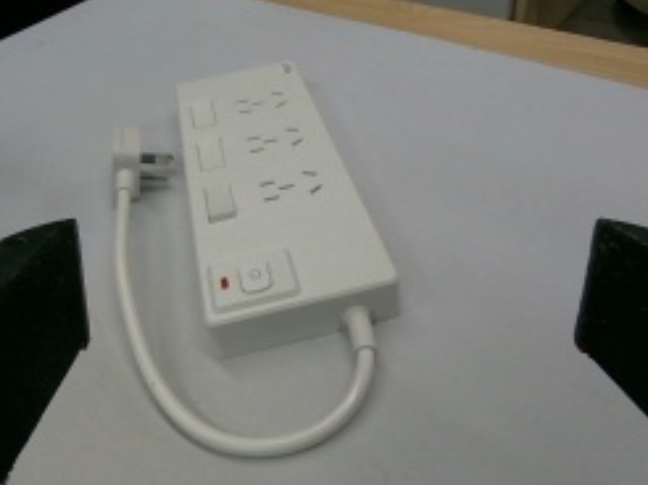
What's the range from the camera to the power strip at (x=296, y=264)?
10.2 inches
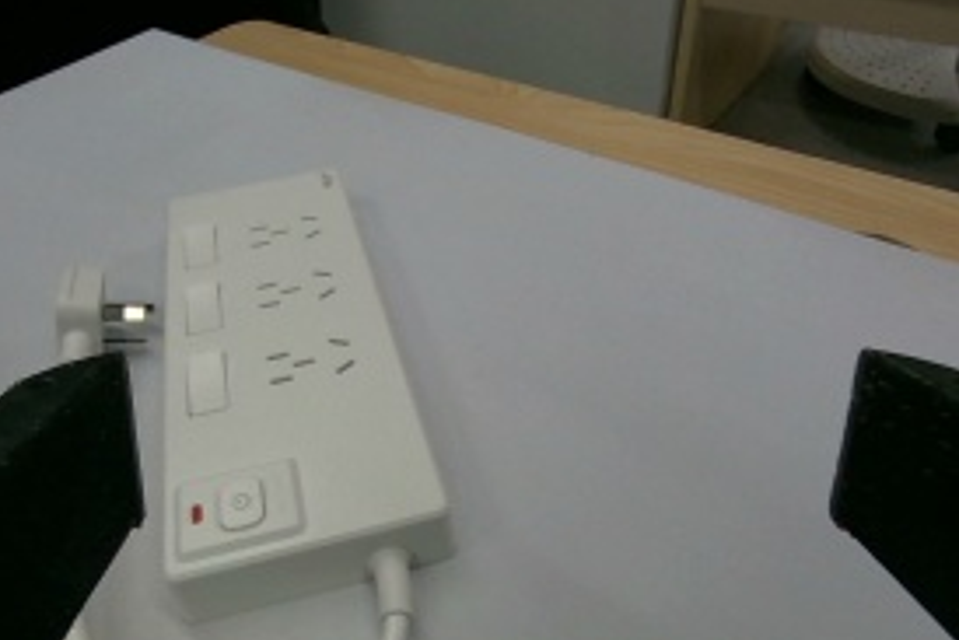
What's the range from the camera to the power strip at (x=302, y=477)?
9.4 inches
